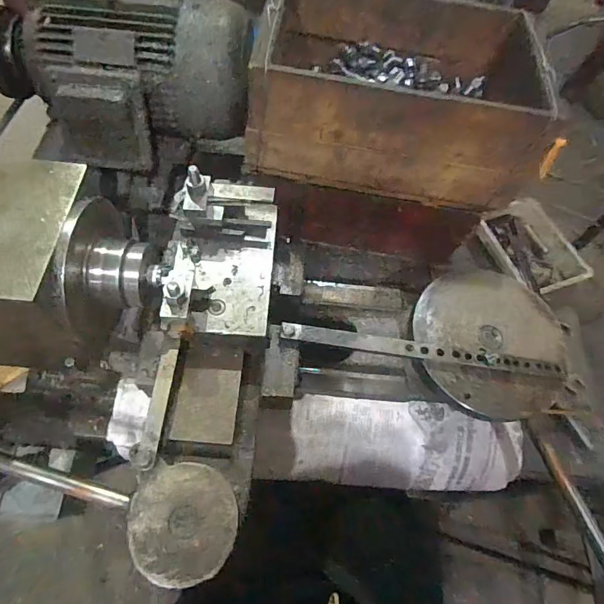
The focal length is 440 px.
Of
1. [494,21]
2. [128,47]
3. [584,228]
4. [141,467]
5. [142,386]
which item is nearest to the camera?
[141,467]

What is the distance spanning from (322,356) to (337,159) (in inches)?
10.12

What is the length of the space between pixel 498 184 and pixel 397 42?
266 millimetres

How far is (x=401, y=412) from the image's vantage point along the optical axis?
23.92 inches

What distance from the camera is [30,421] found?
0.615 m

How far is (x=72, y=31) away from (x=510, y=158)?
595mm

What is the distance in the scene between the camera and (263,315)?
18.85 inches

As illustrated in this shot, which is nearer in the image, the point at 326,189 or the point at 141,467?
the point at 141,467

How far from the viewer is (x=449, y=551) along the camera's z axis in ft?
4.066

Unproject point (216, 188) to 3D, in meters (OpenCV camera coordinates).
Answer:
(-0.102, -0.134, 0.502)

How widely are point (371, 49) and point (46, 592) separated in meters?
1.437

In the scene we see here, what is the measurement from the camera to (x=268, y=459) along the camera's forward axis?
632 millimetres

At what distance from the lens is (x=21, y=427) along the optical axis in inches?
24.15

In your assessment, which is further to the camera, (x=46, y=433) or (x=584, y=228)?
(x=584, y=228)

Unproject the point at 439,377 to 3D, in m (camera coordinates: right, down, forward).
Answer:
(0.160, 0.088, 0.523)

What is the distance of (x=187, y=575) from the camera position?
1.305 ft

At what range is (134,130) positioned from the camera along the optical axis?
0.577m

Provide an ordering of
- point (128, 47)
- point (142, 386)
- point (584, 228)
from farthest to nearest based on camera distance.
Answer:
point (584, 228) → point (128, 47) → point (142, 386)

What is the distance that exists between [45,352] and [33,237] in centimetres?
17.3

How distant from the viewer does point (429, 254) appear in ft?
2.426

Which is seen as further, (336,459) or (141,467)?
(336,459)

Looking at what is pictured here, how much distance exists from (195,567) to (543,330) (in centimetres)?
48.1

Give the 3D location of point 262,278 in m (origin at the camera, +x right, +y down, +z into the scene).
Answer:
(-0.046, -0.029, 0.502)
